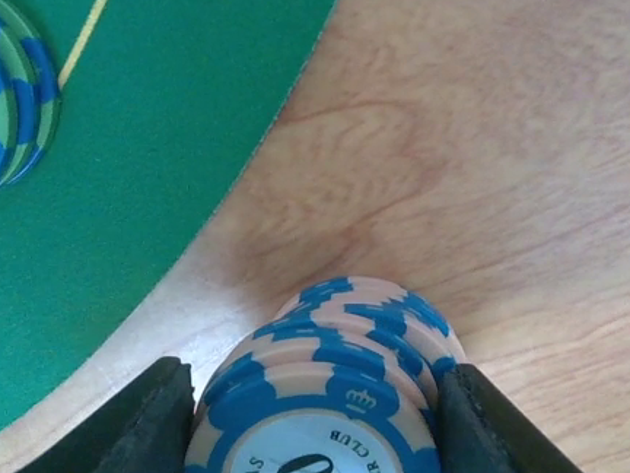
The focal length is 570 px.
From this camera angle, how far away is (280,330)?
9.2 cm

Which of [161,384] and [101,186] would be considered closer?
[161,384]

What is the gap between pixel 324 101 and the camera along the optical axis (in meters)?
0.10

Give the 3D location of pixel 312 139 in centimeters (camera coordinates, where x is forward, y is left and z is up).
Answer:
(10.6, 0.0, 1.8)

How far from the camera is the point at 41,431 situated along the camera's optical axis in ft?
0.43

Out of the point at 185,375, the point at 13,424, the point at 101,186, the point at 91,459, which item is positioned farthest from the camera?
the point at 13,424

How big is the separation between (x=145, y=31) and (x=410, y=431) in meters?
0.08

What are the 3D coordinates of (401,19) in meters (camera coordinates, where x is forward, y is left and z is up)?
(0.098, -0.015, 0.038)

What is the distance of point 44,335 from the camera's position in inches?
4.72

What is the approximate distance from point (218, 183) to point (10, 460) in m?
0.08

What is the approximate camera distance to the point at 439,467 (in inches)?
3.32

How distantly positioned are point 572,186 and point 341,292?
0.05 metres

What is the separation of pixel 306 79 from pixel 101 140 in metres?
0.04

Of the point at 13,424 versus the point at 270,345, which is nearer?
the point at 270,345

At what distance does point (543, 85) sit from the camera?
101 millimetres

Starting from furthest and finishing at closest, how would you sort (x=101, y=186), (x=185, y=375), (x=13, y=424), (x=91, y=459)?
(x=13, y=424), (x=101, y=186), (x=185, y=375), (x=91, y=459)

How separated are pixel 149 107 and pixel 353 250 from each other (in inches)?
1.86

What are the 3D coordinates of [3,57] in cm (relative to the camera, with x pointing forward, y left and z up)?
(9.4, 5.3, 3.0)

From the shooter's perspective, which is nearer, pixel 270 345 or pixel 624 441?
pixel 270 345

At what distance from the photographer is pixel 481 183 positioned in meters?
0.11

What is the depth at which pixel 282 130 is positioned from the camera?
0.11 m

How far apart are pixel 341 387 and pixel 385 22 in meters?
0.06

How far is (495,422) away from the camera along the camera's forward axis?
74 millimetres
